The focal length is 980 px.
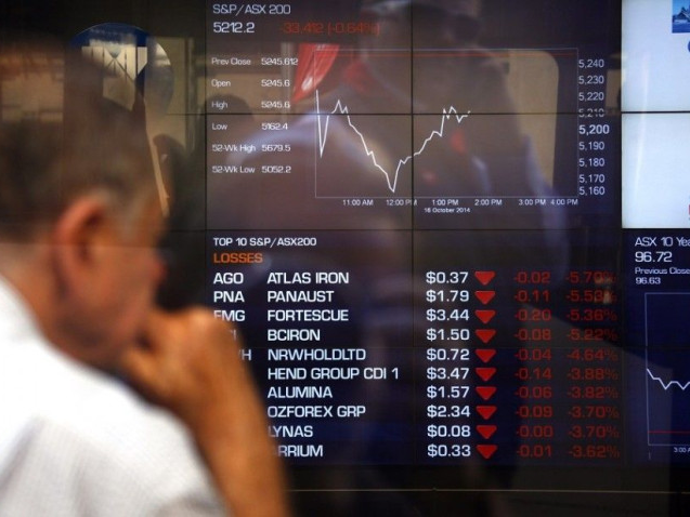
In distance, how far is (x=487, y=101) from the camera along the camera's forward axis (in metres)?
3.68

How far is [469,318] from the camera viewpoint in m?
3.68

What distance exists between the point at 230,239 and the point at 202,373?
2.00 m

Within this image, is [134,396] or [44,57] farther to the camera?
[44,57]

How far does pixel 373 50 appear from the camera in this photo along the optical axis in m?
3.67

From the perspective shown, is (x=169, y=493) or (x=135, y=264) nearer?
(x=169, y=493)

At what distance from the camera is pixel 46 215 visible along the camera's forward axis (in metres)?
1.43

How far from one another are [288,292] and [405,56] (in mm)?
989

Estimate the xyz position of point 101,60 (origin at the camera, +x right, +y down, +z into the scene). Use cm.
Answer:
(-89, -72, 354)

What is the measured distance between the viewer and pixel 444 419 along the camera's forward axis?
3676mm

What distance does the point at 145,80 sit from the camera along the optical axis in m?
3.61

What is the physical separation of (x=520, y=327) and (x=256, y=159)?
1.18 m

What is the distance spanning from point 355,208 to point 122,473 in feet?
8.43

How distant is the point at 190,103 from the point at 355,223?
2.50 feet

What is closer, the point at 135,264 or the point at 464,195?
the point at 135,264

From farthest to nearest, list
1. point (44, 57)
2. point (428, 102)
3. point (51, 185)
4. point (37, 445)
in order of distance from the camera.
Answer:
1. point (428, 102)
2. point (44, 57)
3. point (51, 185)
4. point (37, 445)

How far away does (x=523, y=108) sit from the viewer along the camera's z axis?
145 inches

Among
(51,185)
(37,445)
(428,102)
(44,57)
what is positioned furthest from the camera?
(428,102)

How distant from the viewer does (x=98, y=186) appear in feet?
4.81

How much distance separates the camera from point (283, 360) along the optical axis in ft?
12.0

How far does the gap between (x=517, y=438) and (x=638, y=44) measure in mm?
1557

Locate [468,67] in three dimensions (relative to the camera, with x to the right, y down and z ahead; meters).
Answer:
(0.46, -0.72, 3.68)

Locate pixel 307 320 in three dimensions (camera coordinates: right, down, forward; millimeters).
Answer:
(-142, 234, 3667)
